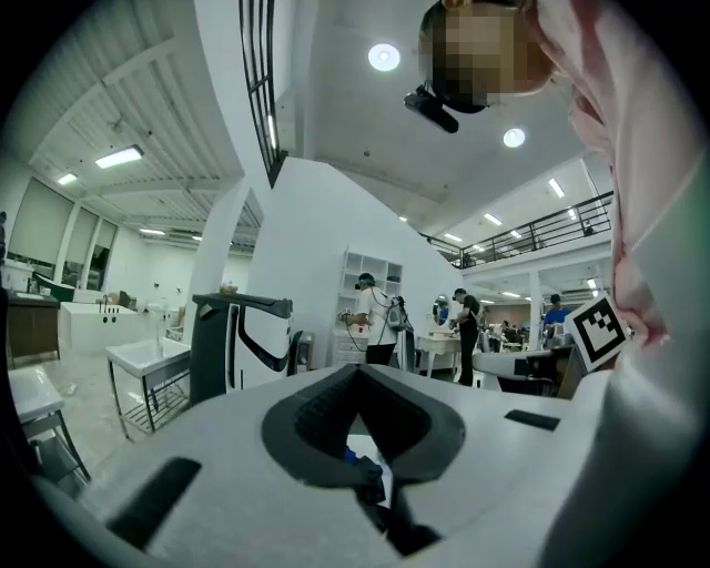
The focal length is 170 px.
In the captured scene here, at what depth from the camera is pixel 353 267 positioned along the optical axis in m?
2.428

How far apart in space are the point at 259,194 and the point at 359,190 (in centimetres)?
172.9

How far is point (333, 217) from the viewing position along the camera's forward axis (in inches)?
103.12

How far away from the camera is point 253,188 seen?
1.749 m

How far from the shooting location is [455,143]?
3492mm

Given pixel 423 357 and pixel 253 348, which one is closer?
pixel 253 348

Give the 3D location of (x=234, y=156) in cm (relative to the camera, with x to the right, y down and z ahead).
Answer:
(-115.5, -121.8, 118.0)

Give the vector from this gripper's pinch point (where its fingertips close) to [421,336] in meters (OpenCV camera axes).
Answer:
(1.091, 0.837, 2.489)

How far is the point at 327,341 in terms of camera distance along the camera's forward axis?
2.331m

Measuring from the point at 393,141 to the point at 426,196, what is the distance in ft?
8.964

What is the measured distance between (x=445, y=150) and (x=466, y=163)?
0.854 metres

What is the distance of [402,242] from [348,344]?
1.983m

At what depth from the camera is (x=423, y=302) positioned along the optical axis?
279.2cm

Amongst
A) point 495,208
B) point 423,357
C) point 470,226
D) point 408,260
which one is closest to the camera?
point 423,357

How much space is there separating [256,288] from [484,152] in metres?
6.556

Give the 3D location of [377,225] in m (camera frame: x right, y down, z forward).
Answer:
(0.402, -0.998, 2.808)

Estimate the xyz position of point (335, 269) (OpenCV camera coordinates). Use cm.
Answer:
(-28.7, -21.3, 250.6)

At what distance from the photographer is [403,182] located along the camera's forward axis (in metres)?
5.534

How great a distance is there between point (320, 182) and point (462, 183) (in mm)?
5192

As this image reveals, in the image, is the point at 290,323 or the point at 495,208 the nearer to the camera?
the point at 290,323

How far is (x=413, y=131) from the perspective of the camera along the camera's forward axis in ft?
11.517

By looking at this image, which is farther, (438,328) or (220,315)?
(438,328)

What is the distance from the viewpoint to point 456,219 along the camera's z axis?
6.335 meters

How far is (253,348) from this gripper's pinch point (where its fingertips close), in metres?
1.104

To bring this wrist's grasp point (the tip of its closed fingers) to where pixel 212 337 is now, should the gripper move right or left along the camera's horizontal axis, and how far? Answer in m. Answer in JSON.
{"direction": "left", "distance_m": 0.917}

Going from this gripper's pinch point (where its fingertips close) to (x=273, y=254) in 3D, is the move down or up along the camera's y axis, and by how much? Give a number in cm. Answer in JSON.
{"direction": "up", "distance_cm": 47.6}

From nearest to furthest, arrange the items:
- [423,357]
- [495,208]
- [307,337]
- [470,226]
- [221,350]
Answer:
1. [221,350]
2. [307,337]
3. [423,357]
4. [495,208]
5. [470,226]
